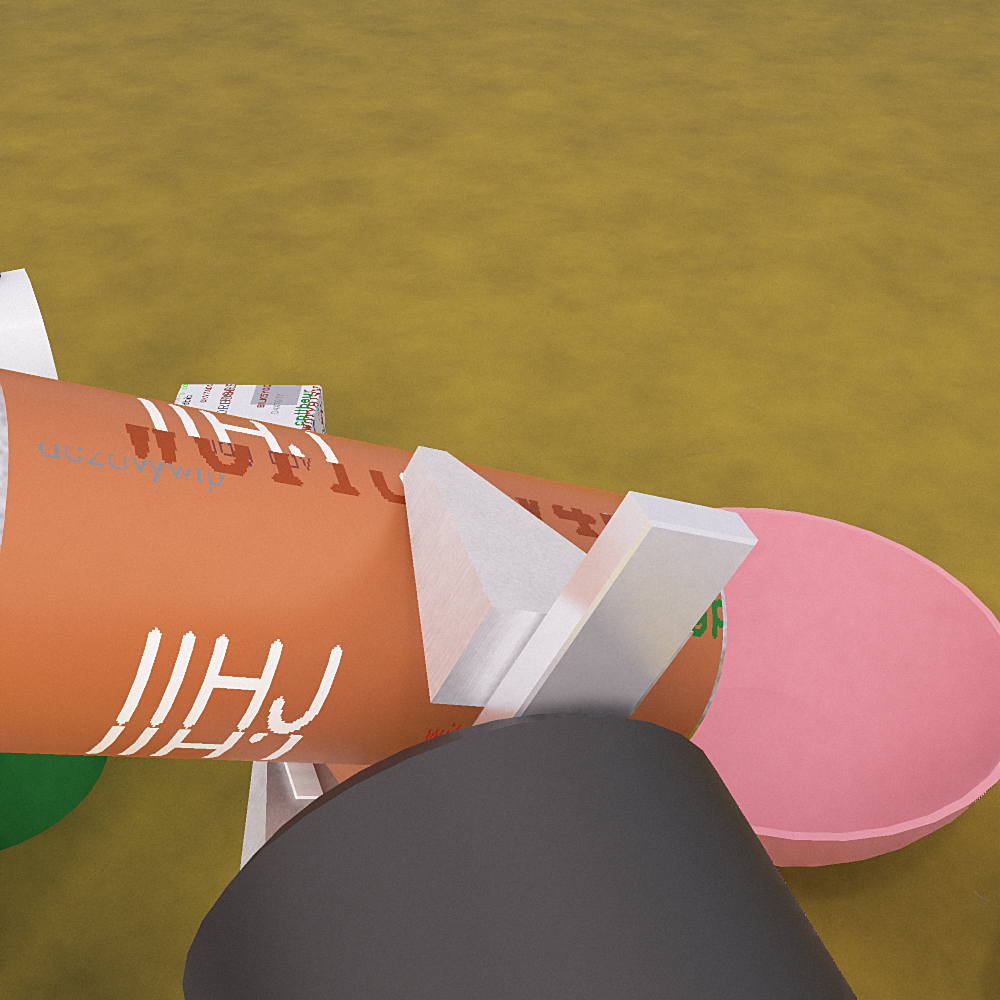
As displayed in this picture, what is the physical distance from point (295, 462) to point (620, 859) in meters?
0.080

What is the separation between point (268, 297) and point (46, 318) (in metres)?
0.135

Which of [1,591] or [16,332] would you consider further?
[16,332]

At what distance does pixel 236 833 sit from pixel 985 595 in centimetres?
33.9

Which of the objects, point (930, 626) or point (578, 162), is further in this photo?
point (578, 162)

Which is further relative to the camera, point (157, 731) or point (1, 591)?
point (157, 731)

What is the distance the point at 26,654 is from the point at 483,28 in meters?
1.252

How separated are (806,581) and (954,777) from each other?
10.6 centimetres

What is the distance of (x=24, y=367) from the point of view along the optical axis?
0.485m

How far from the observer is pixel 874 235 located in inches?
34.66

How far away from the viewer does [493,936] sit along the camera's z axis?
12.6 cm

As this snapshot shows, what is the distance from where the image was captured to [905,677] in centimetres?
48.9

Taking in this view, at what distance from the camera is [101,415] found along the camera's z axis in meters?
0.171

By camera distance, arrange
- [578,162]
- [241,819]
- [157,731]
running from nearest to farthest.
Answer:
[157,731] < [241,819] < [578,162]

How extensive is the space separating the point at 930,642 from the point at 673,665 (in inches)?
11.90

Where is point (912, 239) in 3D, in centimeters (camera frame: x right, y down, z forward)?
(28.6, -18.1, 87.5)

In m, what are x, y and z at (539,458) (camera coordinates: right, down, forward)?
(0.020, -0.021, 0.651)

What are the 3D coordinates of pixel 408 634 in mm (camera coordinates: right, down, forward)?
(-14, 20, 187)

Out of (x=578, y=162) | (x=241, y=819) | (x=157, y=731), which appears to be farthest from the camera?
(x=578, y=162)

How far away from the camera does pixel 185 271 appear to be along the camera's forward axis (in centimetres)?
83.1

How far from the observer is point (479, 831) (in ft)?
0.441

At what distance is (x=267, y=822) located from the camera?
201 mm

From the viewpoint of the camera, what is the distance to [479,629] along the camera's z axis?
149 millimetres
